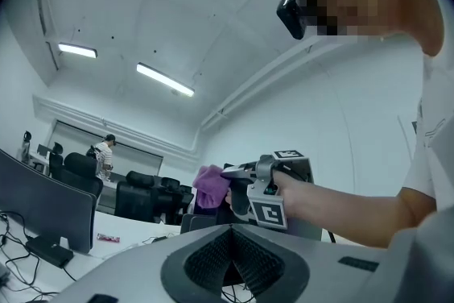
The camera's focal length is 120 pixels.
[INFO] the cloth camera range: 0.270 m
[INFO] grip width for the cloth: 0.078 m
